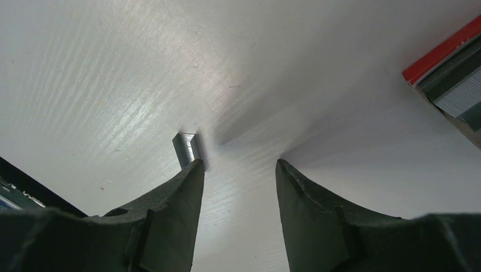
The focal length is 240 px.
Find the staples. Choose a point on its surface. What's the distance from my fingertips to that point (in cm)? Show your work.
Where the fingertips would meet: at (239, 164), depth ≈ 14.9 cm
Staples: at (186, 149), depth ≈ 16.1 cm
Ahead = object depth - fingertip depth = 16.1 - 14.9 = 1.2 cm
Right of the fingertips ≈ -3.5 cm
Down from the fingertips ≈ -0.8 cm
Total distance = sqrt(ahead^2 + right^2 + down^2) = sqrt(1.2^2 + (-3.5)^2 + (-0.8)^2) = 3.8 cm
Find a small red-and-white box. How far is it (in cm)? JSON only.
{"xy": [451, 68], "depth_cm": 9.1}
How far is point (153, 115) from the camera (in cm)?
15.4
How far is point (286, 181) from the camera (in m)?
0.118
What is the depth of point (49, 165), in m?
0.223
